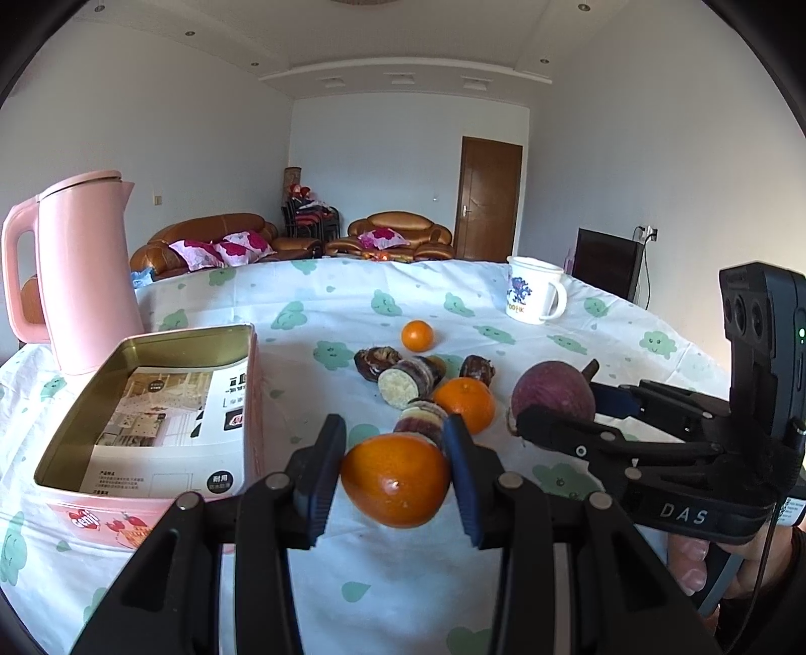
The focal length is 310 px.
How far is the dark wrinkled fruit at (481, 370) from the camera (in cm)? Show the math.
Actual size ≈ 3.0 cm
Edge pixels: (462, 363), (494, 375)
Size in pixels = √((494 - 462)² + (375 - 363)²) = 34 px
Depth = focal length · actual size / size in pixels = 310 · 3.0 / 34 = 27.4 cm
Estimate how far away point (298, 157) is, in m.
3.965
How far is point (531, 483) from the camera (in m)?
0.074
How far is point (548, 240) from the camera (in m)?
3.086
